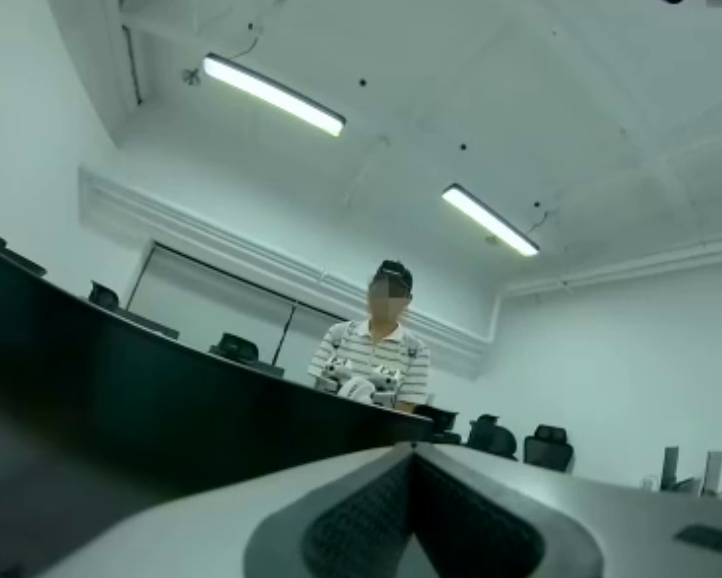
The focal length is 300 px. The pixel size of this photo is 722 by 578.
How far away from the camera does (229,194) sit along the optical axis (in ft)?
10.783

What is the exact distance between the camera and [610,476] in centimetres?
187.8

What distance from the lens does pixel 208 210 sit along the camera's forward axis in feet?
10.471

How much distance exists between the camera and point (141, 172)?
116.35 inches

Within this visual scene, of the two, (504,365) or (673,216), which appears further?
(504,365)

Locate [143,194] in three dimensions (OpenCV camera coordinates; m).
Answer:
(-2.178, -0.931, 2.638)

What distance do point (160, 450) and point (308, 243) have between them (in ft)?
10.971

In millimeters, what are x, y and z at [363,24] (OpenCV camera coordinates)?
(-45, -1961, 1813)

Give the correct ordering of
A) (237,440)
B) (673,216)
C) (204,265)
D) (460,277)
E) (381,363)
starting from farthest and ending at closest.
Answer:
(460,277) > (204,265) > (673,216) > (381,363) > (237,440)

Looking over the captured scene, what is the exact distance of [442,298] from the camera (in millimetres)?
3890

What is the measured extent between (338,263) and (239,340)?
1.679 metres

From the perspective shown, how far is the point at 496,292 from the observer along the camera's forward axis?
13.063ft

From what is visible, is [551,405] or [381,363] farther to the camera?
[551,405]

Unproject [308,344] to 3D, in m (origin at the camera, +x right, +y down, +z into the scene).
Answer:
(-0.628, 0.653, 3.525)

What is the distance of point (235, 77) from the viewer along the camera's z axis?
1917mm

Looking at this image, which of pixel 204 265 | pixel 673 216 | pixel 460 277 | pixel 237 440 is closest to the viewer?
pixel 237 440

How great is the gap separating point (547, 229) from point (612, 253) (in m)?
0.810

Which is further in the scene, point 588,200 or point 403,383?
point 588,200

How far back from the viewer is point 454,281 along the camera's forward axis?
157.92 inches

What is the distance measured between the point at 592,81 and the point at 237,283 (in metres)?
3.798

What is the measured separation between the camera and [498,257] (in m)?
3.944

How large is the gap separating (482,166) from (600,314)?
2103mm

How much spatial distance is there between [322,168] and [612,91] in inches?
118.35
